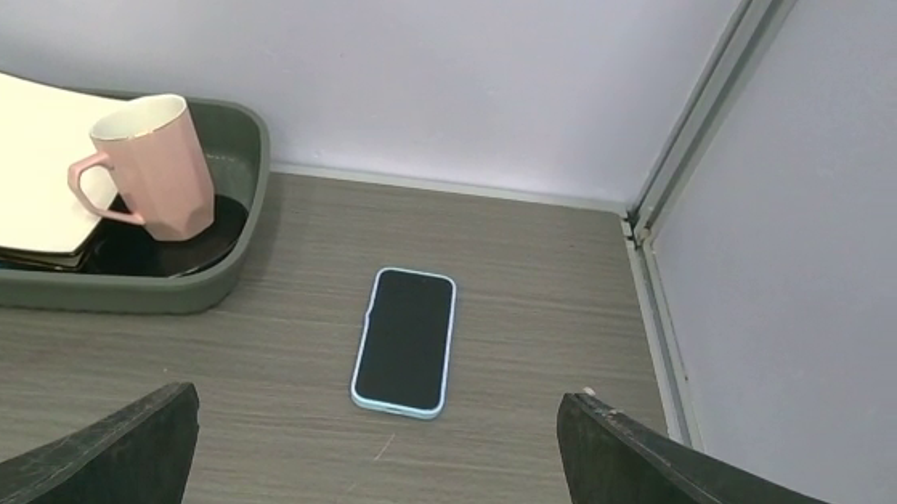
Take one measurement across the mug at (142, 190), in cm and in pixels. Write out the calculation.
Real size: about 11.5 cm
Edge pixels: (116, 110), (159, 240)
Size in the image = sqrt((159 - 116)^2 + (240 - 110)^2) = 137 px
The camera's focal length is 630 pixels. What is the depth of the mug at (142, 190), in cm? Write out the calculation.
Distance = focal length * real size / size in the image = 630 * 11.5 / 137 = 52.9 cm
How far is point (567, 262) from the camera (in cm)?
63.5
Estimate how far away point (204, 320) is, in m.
0.547
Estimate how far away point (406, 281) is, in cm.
58.4
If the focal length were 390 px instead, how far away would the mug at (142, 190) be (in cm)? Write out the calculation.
Distance = focal length * real size / size in the image = 390 * 11.5 / 137 = 32.7 cm
